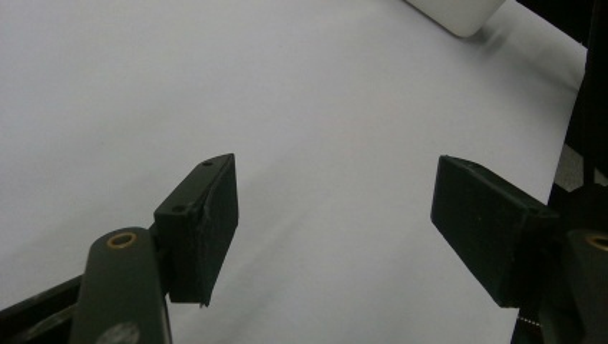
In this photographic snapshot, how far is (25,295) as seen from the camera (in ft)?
0.423

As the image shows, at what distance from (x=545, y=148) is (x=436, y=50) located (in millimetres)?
142

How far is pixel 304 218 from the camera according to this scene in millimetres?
185

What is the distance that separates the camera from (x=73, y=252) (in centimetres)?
14.2

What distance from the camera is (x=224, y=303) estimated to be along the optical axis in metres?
0.150

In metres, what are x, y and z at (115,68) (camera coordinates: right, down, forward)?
(-0.122, -0.067, 0.199)

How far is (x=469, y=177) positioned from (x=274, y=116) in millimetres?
150

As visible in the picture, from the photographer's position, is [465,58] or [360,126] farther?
[465,58]

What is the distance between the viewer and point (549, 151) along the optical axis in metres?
0.294

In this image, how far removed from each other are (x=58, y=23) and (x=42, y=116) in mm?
78

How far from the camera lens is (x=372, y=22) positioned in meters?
0.315

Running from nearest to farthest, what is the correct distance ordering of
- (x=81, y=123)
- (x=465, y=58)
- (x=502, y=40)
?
(x=81, y=123)
(x=465, y=58)
(x=502, y=40)

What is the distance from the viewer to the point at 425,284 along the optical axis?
186mm

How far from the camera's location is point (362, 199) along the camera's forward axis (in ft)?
0.668

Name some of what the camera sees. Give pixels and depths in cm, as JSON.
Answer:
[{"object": "bin", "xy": [459, 15], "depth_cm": 32.7}]

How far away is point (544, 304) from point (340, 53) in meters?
0.245

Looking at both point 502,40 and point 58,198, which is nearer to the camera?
point 58,198

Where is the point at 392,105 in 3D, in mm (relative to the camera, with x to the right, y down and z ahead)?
(73, -56, 260)
